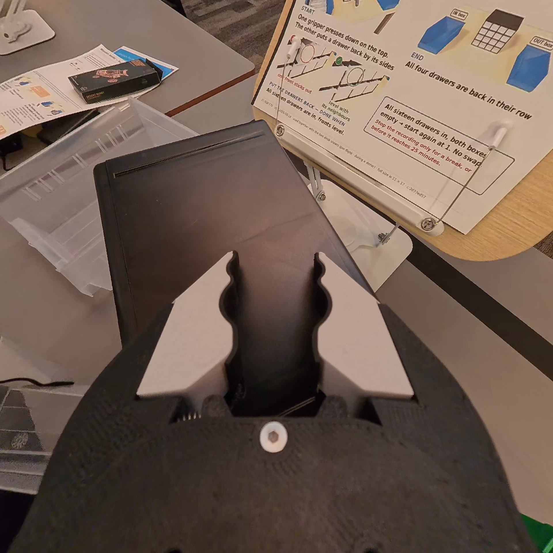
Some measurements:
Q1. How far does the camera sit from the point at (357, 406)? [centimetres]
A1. 6.5 centimetres.

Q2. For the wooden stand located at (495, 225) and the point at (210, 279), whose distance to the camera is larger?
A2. The wooden stand located at (495, 225) sits farther back.

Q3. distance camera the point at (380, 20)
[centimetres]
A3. I'd estimate 21.7 centimetres.

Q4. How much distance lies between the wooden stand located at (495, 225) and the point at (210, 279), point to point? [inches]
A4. Straight line: 9.9 inches.

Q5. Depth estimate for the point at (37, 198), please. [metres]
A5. It's roughly 0.391 metres from the lens.

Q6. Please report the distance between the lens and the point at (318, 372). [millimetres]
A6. It's roughly 74 millimetres from the lens.

